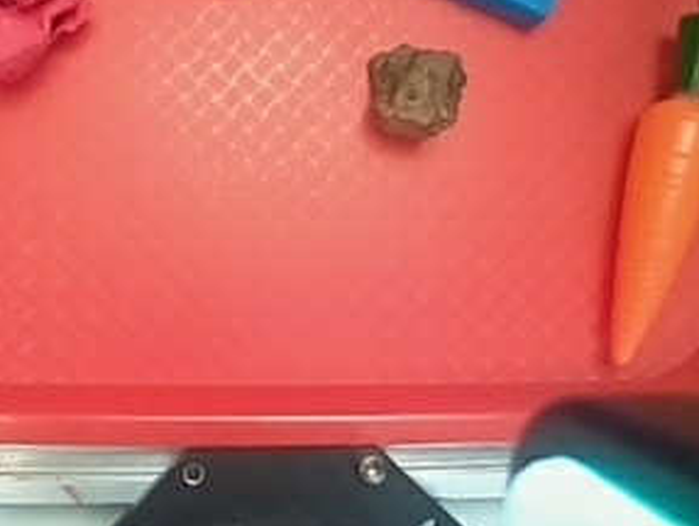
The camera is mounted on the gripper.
Please give distance of the tray located at (201, 329) from pixel (8, 243).
0.076 m
What's the distance from my viewpoint to pixel (502, 333)?
0.307 m
Please tell me the depth of pixel (336, 140) as seen from the camera.
0.297 m
what depth is the tray located at (201, 329) at
0.286 m
Report the point-to-point distance between pixel (592, 236) and pixel (690, 272).
0.039 m
Calculate the distance from pixel (668, 64) to pixel (336, 140).
0.134 m
Give the 3D distance separating pixel (311, 419) and pixel (502, 333).
0.078 m
Give the depth of pixel (668, 64) relative to the camera.
0.323 m
